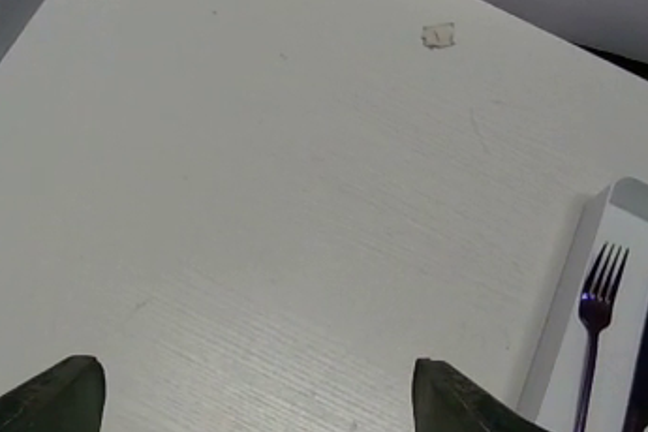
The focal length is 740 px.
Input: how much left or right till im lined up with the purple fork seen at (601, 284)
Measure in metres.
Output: right 0.227 m
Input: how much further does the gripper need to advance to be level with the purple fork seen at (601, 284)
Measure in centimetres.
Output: about 24.8 cm
